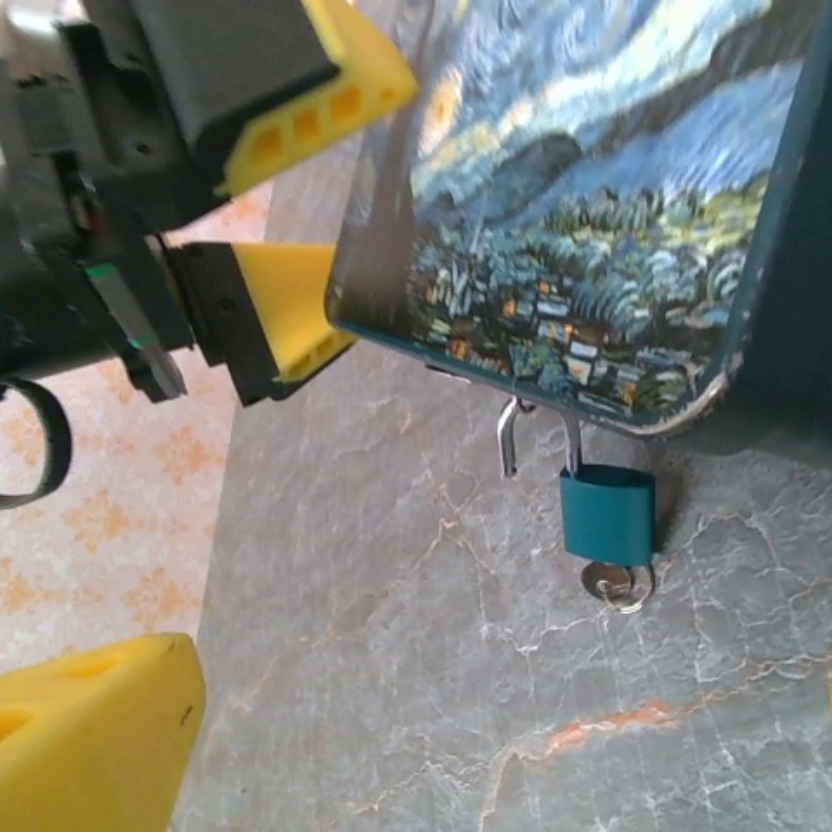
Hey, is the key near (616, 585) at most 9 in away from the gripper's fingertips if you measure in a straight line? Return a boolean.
true
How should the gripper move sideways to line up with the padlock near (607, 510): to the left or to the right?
right
